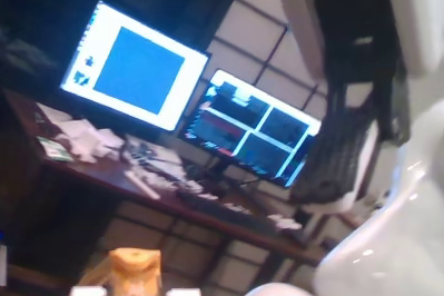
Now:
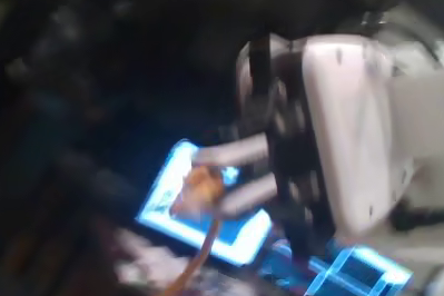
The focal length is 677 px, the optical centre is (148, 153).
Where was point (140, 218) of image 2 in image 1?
[59, 90]
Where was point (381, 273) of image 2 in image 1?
[304, 127]
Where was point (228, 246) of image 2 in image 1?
[154, 114]
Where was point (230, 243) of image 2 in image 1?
[156, 111]
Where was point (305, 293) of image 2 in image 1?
[231, 153]
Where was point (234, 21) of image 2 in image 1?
out of view
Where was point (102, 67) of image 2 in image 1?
out of view
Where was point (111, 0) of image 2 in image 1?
out of view
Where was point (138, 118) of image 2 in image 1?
out of view
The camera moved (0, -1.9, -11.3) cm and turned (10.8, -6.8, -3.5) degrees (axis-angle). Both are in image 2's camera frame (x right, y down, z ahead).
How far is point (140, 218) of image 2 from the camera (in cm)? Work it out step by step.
In image 1: (59, 90)
Lens distortion: small
Without the rotation = (59, 90) rotated by (-10.8, 6.8, 3.5) degrees = (140, 215)
Shift in y = 215 − 218 = -3 px, too small to triangulate
Estimated depth ≈ 237.6 cm
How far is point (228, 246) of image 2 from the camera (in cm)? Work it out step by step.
In image 1: (154, 114)
Lens distortion: small
Without the rotation = (154, 114) rotated by (-10.8, 6.8, 3.5) degrees = (234, 245)
Shift in x = 234 − 228 = 6 px, too small to triangulate
Estimated depth ≈ 244.5 cm
